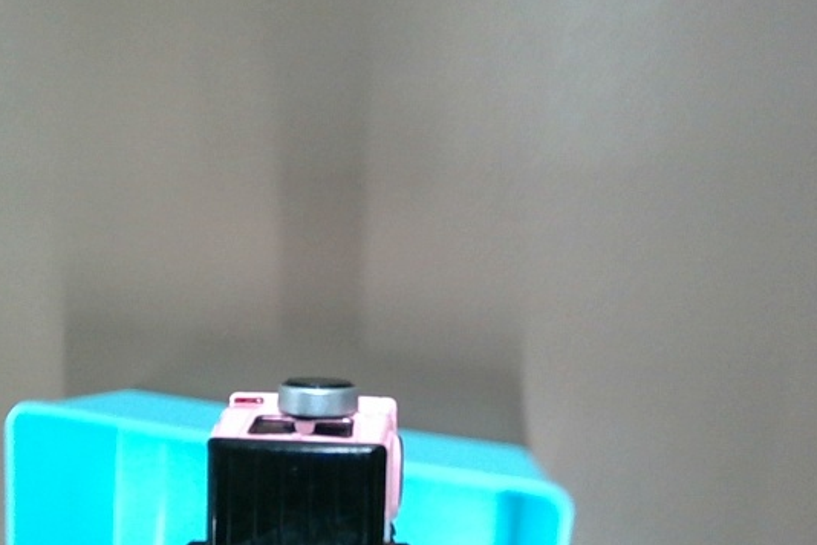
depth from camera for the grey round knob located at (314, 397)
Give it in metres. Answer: 0.164 m
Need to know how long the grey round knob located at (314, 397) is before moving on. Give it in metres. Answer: 0.022 m
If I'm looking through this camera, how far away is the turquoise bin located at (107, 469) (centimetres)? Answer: 43.9 cm
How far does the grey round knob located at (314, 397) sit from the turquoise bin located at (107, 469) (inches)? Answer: 13.0 in
